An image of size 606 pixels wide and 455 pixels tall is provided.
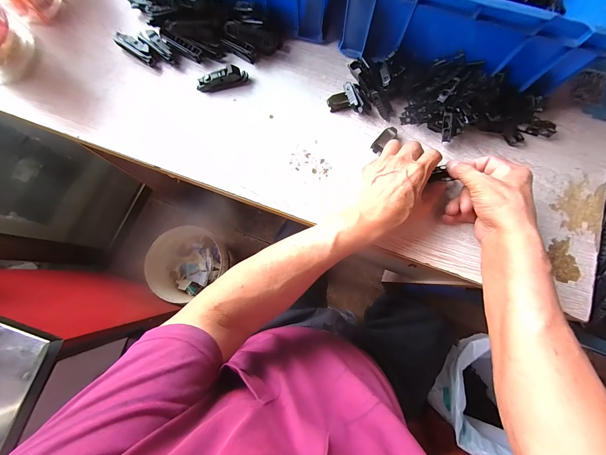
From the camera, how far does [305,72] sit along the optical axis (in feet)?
1.368

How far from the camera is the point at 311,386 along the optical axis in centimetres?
29.6

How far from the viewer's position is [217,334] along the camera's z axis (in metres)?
0.275

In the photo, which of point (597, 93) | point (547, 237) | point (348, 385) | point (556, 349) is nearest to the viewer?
point (556, 349)

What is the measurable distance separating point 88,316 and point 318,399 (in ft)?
2.420

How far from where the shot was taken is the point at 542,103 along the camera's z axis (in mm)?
374

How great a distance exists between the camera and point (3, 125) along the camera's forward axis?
0.585 metres

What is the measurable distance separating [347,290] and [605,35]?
979mm

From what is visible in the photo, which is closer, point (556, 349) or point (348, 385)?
point (556, 349)

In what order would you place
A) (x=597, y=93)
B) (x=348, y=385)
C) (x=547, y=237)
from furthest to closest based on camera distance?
(x=597, y=93)
(x=547, y=237)
(x=348, y=385)

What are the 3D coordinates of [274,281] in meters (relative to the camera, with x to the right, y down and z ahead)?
(-0.034, 0.064, 0.303)

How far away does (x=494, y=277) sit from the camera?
29.1 centimetres

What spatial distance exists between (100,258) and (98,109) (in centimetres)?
91.5

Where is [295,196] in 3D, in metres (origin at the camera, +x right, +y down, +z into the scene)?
(-0.011, -0.045, 0.377)

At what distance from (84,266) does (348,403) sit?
1.230m

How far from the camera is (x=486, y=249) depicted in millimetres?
306

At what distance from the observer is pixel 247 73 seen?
406 millimetres

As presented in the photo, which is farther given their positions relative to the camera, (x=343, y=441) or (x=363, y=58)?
(x=363, y=58)

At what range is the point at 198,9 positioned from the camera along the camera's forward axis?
382 millimetres

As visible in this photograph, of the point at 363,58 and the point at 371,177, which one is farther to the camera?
the point at 363,58

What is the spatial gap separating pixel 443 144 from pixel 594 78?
0.285 metres

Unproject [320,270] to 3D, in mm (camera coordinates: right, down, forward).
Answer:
(22, 54, 322)

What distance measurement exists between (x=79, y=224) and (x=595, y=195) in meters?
1.582
